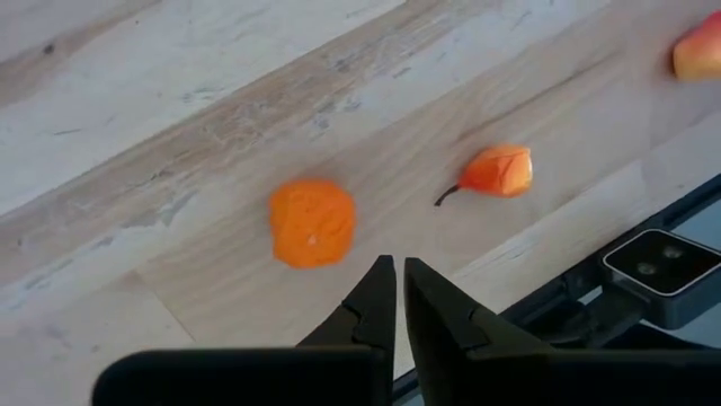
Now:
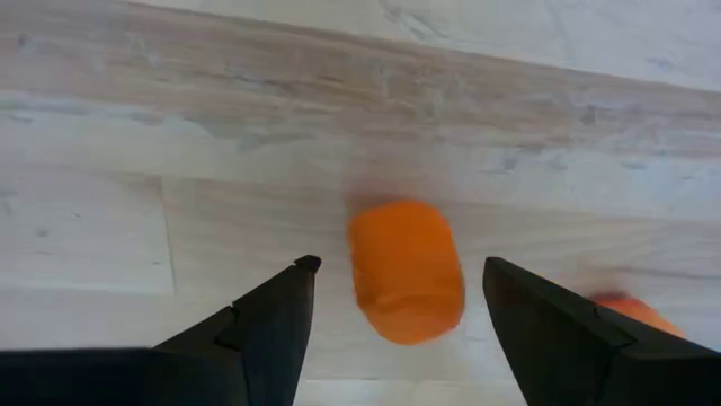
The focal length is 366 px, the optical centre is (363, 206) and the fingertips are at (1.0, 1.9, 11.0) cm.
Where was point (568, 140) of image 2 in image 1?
[345, 87]
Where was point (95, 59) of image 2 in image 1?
[59, 227]
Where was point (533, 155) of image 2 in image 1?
[332, 110]
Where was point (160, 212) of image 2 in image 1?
[151, 294]
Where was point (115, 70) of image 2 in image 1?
[71, 226]
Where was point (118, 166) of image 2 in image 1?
[108, 279]
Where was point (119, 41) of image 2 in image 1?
[64, 209]
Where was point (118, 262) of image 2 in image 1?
[147, 340]
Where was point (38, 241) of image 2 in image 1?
[96, 355]
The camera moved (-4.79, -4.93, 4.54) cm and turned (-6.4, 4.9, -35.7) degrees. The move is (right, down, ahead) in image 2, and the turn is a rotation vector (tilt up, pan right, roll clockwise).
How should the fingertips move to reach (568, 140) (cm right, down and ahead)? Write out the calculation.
Same point in image 1: (345, 87)
Lens distortion: small
With the camera's turn undone = (345, 87) rotated by (6.4, -4.9, 35.7) degrees = (403, 46)
Shift in x = 403 - 568 = -165 px
Pixels from centre = 403 - 363 = 40 px
Depth = (focal length * move right - pixels from centre * move ahead) / shift = (366 * (-4.79) - 40 * 4.54) / (-165) = (-1753.14 - 181.6) / (-165) = -1934.74 / (-165) = 11.7 cm
Right of the camera = (x - centre x) * depth / focal length = (568 - 363) * 11.7 / 366 = 6.6 cm
Down from the camera = (y - centre y) * depth / focal length = (140 - 206) * 11.7 / 366 = -2.1 cm
From the fingertips = (right, down, depth) - fingertips = (6.6, -2.1, 11.7) - (1.0, 1.9, 11.0) = (5.6, -4.0, 0.7) cm
Between the fingers? no
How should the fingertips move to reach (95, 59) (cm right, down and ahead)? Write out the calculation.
Same point in image 1: (59, 227)
Lens distortion: small
With the camera's turn undone = (59, 227) rotated by (6.4, -4.9, 35.7) degrees = (58, -23)
Shift in y = -23 - 59 = -82 px
Pixels from centre = -23 - 206 = -229 px
Depth = (focal length * move down - pixels from centre * move ahead) / shift = (366 * (-4.93) - (-229) * 4.54) / (-82) = (-1804.38 - (-1039.66)) / (-82) = -764.72 / (-82) = 9.3 cm
Right of the camera = (x - centre x) * depth / focal length = (95 - 363) * 9.3 / 366 = -6.8 cm
Down from the camera = (y - centre y) * depth / focal length = (59 - 206) * 9.3 / 366 = -3.7 cm
From the fingertips = (right, down, depth) - fingertips = (-6.8, -3.7, 9.3) - (1.0, 1.9, 11.0) = (-7.8, -5.6, -1.7) cm
Between the fingers? no
